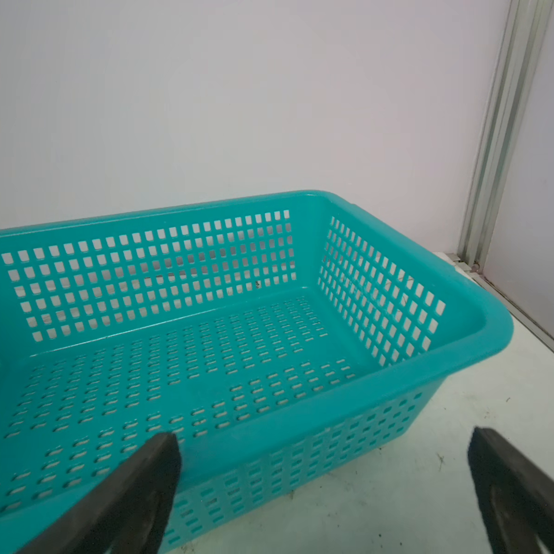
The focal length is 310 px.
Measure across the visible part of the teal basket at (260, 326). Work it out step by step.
True span ~ 22.5 cm
Edge pixels: (167, 209), (209, 529)
Apparent span = sqrt((209 - 167)**2 + (529 - 209)**2) = 323 px
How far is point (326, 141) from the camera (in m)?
0.40
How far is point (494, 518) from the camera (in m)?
0.08
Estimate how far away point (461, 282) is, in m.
0.19
